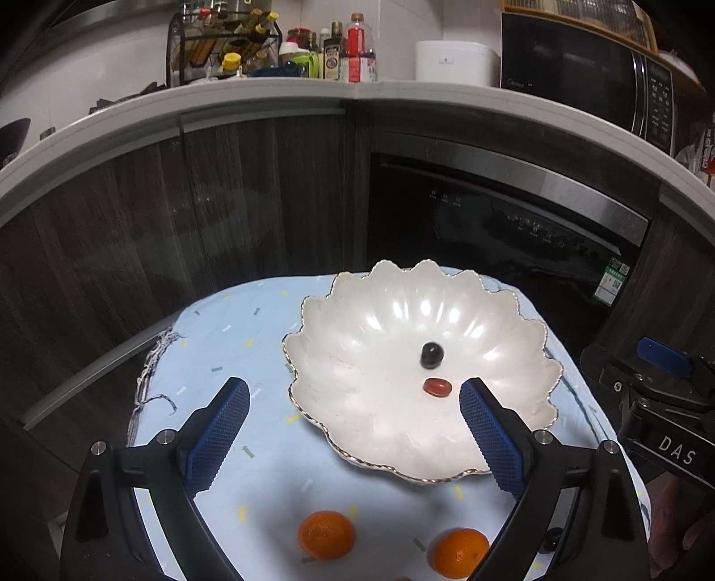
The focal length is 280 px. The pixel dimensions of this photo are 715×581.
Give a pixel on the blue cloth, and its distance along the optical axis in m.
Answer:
[215,358], 0.313 m

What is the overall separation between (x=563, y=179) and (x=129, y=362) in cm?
83.5

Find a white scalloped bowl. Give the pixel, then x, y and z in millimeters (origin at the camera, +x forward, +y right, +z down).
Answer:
(358, 322), at (342, 6, 23)

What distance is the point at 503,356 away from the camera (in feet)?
0.971

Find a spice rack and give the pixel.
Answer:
(219,42)

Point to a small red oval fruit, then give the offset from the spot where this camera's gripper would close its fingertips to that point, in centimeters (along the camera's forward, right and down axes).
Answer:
[436, 387], offset (14.0, 8.7, 5.3)

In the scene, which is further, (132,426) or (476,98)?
(476,98)

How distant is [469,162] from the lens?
0.422m

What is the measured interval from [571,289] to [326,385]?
1.497 feet

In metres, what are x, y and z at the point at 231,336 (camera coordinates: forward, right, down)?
(0.345, -0.165, 0.044)

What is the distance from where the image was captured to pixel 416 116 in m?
0.444

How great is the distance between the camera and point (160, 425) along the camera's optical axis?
0.743ft

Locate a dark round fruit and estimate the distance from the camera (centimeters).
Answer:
[431, 355], 30.1 centimeters

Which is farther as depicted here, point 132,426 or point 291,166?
point 291,166

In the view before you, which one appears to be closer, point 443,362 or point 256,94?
point 443,362

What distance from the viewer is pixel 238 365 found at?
0.308m

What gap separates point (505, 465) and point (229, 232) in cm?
52.1

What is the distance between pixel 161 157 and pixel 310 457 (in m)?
0.456

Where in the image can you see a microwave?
[581,67]

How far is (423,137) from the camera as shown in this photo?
45.9cm

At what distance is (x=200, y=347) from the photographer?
0.323 meters

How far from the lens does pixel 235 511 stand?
17.4 centimetres

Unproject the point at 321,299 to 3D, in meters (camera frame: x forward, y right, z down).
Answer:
(0.316, -0.037, -0.005)
